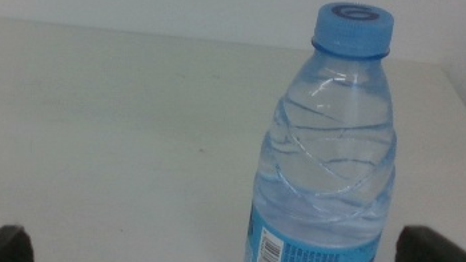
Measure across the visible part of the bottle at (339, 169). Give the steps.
True size ≈ 5.9 cm
Edge pixels: (261, 153), (393, 180)
Size in the image = √((393 - 261)² + (180 - 153)²) = 135 px
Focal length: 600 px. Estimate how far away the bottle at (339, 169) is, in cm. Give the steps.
Depth = focal length · true size / size in the image = 600 · 5.9 / 135 = 26.2 cm
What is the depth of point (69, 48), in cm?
61.2
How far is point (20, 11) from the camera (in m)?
0.653
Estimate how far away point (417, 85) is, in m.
0.597
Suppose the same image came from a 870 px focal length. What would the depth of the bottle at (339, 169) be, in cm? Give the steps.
Depth = focal length · true size / size in the image = 870 · 5.9 / 135 = 38.0 cm
